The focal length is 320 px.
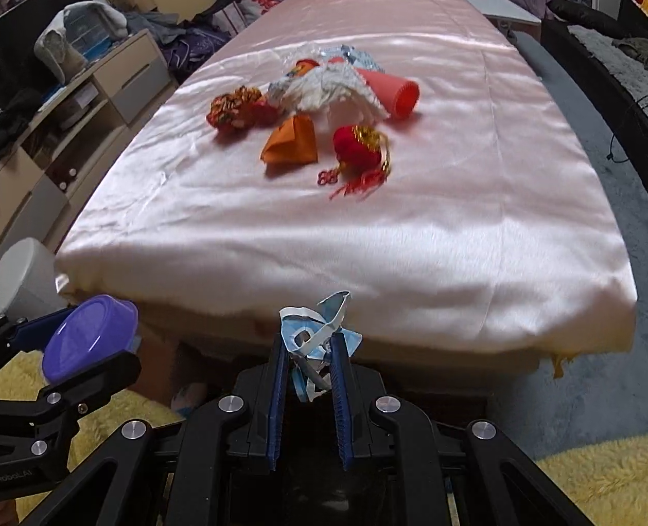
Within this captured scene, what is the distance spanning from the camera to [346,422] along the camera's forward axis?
0.235 ft

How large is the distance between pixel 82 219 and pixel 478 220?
399 mm

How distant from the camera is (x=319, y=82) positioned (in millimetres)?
218

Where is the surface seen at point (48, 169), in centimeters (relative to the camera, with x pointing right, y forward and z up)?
(-118.2, 93.9, 41.5)

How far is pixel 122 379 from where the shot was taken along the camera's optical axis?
0.394 feet

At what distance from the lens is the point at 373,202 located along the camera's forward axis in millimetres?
198

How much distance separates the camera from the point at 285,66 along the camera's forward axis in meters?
0.36

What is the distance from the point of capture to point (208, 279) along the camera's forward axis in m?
0.20

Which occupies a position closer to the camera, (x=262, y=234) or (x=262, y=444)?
(x=262, y=444)

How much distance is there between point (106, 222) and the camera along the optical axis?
268 millimetres

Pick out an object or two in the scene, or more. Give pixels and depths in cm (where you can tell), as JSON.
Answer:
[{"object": "white bin", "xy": [22, 278]}, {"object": "crumpled blue-and-white wrapper", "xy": [313, 327], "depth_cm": 12.4}, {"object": "yellow fluffy rug", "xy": [614, 484]}]

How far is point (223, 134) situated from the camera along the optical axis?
0.975 ft

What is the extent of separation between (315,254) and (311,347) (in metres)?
0.08

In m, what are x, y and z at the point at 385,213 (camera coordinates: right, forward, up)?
(0.038, 0.190, 0.031)

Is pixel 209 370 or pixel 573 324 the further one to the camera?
pixel 209 370

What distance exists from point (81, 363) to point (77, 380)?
0.02 metres

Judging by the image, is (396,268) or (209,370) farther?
(209,370)

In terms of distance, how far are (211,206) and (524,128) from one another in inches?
10.60
